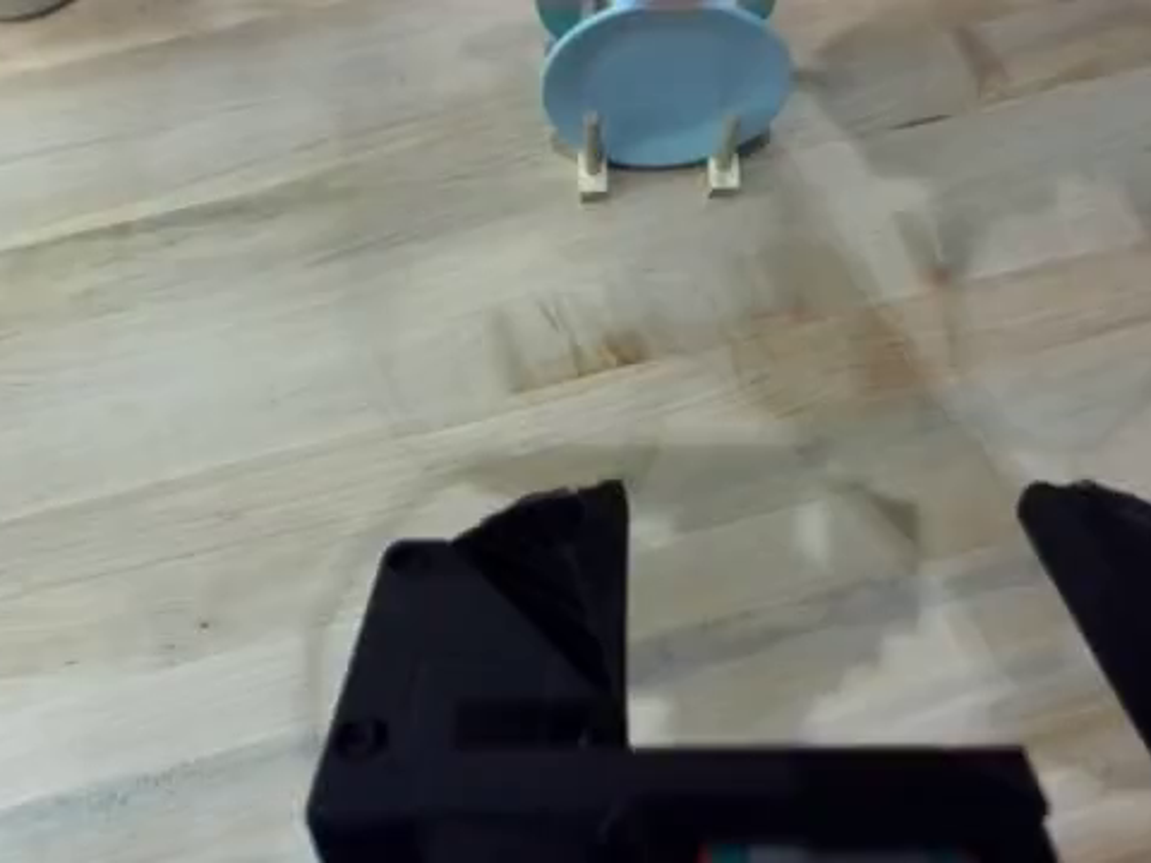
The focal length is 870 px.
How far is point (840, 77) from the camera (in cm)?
47.1
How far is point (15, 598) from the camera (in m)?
0.44
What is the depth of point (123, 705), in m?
0.43
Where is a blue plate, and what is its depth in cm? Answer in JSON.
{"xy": [670, 70], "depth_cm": 39.0}
